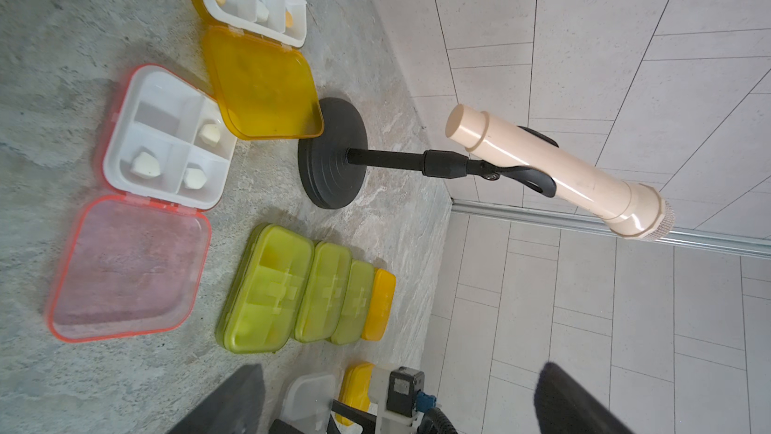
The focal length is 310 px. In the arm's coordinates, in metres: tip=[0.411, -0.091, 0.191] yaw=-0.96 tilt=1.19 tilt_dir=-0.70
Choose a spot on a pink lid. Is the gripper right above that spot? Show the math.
Pink lid: at (133, 266)
Going straight down, the gripper lands at: (84, 272)
Offset right in the image ≈ 0.021 m
Offset up in the image ≈ -0.006 m
Image right, in the arm's axes = (cos(yaw), sin(yaw)) = (cos(-0.96), sin(-0.96)) = (0.574, -0.819)
Image up, in the arm's axes = (-sin(yaw), cos(yaw)) = (0.819, 0.574)
Move = offset right · image right + offset up · image up = 0.021 · (0.574, -0.819) + (-0.006) · (0.819, 0.574) = (0.007, -0.021) m
Target = tip + move = (0.411, -0.091) + (0.007, -0.021) = (0.418, -0.112) m
Length of the move = √(0.007² + (-0.021)²) = 0.022 m
Lined up (within 0.02 m)? 0.022 ≥ 0.02, so no
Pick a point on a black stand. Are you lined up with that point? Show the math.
Black stand: at (335, 155)
Going straight down, the gripper lands at: (84, 272)
Offset right in the image ≈ 0.198 m
Offset up in the image ≈ 0.036 m
Image right, in the arm's axes = (cos(yaw), sin(yaw)) = (cos(-0.96), sin(-0.96)) = (0.574, -0.819)
Image up, in the arm's axes = (-sin(yaw), cos(yaw)) = (0.819, 0.574)
Move = offset right · image right + offset up · image up = 0.198 · (0.574, -0.819) + 0.036 · (0.819, 0.574) = (0.143, -0.141) m
Target = tip + move = (0.411, -0.091) + (0.143, -0.141) = (0.554, -0.232) m
Length of the move = √(0.143² + (-0.141)²) = 0.201 m
Lined up (within 0.02 m)? 0.201 ≥ 0.02, so no
